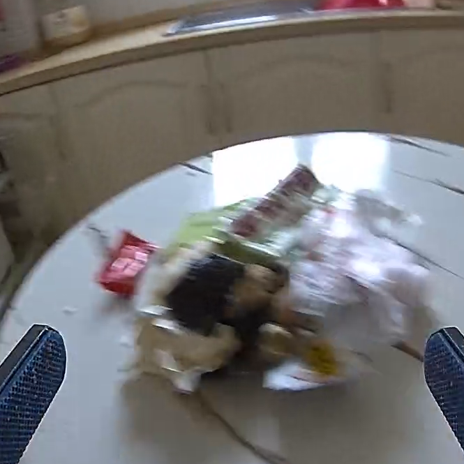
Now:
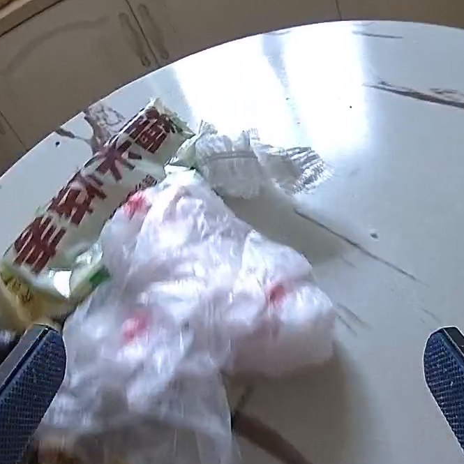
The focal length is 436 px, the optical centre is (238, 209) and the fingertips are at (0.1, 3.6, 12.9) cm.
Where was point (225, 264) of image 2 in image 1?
[379, 248]
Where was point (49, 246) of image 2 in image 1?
[255, 227]
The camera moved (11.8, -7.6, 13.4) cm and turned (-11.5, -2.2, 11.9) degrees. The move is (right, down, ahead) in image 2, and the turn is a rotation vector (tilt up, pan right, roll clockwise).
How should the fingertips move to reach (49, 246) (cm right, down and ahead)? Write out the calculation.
Match in image 1: (255, 227)
Lens distortion: significant, but it mostly cancels in the depth
Corrected for the turn = (255, 227) rotated by (11.5, 2.2, -11.9) degrees = (266, 134)
Disparity in x = 266 - 49 = 217 px
Pixels from centre = 266 - 238 = 28 px
Depth = (focal length * move right - pixels from centre * move ahead) / disparity = (436 * 11.8 - 28 * 13.4) / 217 = (5144.8 - 375.2) / 217 = 4769.6 / 217 = 22.0 cm
Right of the camera: about -10.2 cm
Down from the camera: about 2.0 cm
Offset = (right, down, depth) - fingertips = (-10.2, 2.0, 22.0) - (0.1, 3.6, 12.9) = (-10.3, -1.6, 9.1) cm
Between the fingers? no
